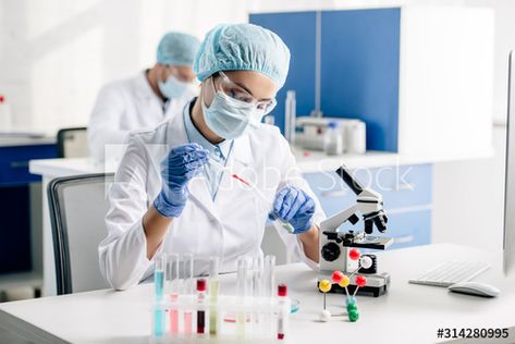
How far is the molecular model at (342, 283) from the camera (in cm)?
181.0
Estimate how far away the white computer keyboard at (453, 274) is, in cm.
207.2
